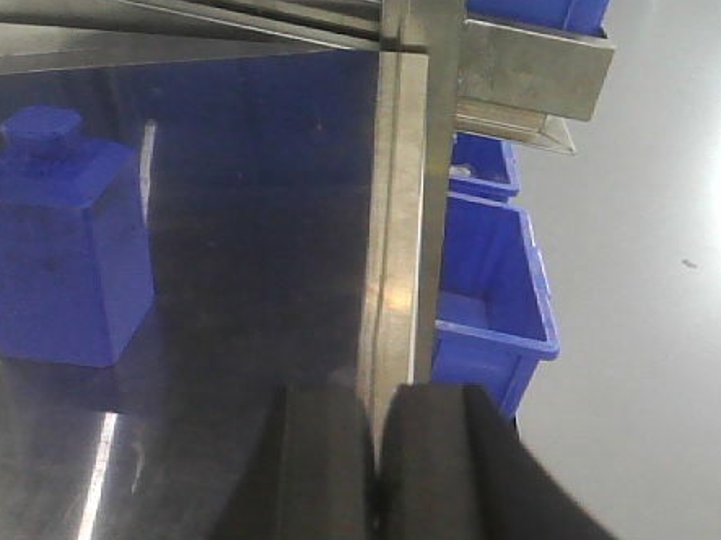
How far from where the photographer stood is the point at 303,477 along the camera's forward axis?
91 millimetres

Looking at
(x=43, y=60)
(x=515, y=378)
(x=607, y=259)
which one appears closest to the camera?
(x=43, y=60)

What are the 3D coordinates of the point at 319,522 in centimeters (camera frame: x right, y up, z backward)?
(-0.4, -2.6, -8.5)

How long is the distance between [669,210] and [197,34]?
5.609ft

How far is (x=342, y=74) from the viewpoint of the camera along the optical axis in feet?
1.99

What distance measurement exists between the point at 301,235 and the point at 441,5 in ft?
1.03

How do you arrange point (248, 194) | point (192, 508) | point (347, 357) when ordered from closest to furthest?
1. point (192, 508)
2. point (347, 357)
3. point (248, 194)

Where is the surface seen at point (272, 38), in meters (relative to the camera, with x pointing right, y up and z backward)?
(-0.072, 0.191, -0.657)

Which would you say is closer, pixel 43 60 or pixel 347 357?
pixel 347 357

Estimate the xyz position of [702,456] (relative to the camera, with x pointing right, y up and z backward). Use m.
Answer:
(0.586, -0.319, -1.404)

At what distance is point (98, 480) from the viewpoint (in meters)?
0.27

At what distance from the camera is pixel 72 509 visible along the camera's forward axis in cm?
25.5

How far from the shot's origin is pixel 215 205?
0.41 meters

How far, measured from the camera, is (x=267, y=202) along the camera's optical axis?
1.384ft

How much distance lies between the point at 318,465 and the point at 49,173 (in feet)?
0.73

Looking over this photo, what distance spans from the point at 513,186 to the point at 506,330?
0.27 metres

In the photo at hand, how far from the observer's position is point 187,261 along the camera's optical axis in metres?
0.37

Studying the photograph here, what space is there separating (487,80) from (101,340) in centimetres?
48.4

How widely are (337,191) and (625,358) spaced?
1.31 metres

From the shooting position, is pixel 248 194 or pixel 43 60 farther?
pixel 43 60

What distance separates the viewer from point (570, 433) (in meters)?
1.43

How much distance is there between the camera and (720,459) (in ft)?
4.59

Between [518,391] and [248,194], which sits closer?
[248,194]
